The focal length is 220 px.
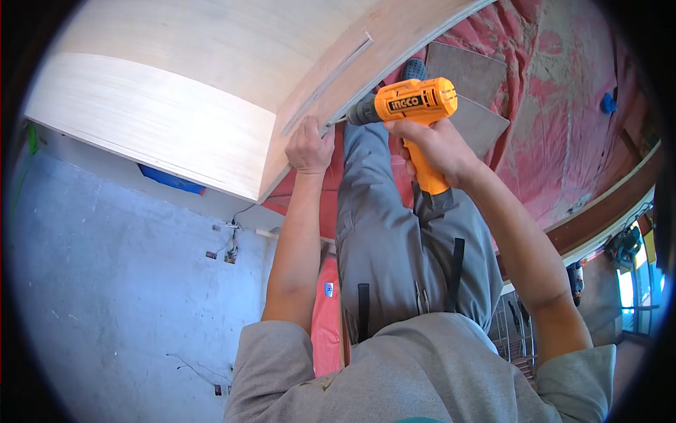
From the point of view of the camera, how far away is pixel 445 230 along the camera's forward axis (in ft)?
1.571

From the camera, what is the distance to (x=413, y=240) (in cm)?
48.6

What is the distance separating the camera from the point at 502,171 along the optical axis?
118.5 centimetres

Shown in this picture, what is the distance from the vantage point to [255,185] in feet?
2.149

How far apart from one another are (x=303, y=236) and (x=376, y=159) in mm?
386

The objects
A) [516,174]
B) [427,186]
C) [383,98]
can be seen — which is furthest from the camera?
[516,174]

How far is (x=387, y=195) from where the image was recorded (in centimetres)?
56.4

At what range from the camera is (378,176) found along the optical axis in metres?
0.622

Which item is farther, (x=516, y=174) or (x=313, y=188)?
(x=516, y=174)

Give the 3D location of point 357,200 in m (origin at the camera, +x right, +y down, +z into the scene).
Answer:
(0.048, -0.047, 0.573)

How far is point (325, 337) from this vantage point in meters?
1.890

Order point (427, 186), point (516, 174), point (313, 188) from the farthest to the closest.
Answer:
point (516, 174)
point (313, 188)
point (427, 186)

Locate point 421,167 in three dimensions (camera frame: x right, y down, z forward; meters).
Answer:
(0.121, -0.076, 0.298)

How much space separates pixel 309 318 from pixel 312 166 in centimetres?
30.3

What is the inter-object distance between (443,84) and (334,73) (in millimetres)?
329

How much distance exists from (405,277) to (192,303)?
1476mm

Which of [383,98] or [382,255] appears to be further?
[382,255]

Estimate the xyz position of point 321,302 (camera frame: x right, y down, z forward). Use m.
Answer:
(-0.181, 0.822, 2.026)

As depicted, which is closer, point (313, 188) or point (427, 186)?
point (427, 186)

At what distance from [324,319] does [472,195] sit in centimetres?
204.3

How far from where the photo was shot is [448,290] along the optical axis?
422 mm

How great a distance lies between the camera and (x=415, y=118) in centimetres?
26.7

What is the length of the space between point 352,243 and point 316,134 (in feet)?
0.881
